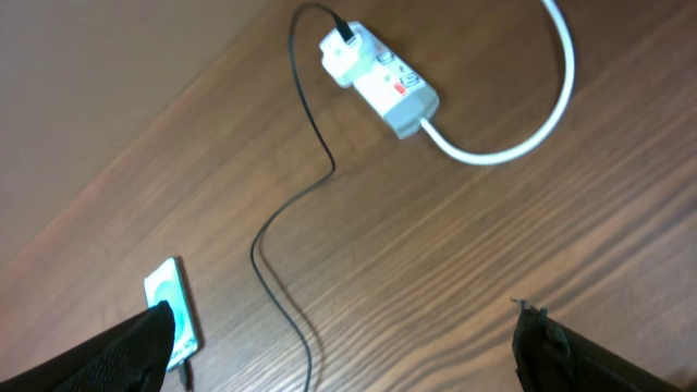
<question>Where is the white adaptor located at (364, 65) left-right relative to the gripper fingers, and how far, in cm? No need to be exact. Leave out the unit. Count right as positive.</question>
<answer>+2</answer>
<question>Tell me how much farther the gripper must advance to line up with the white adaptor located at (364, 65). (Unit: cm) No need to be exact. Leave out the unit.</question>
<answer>40</answer>
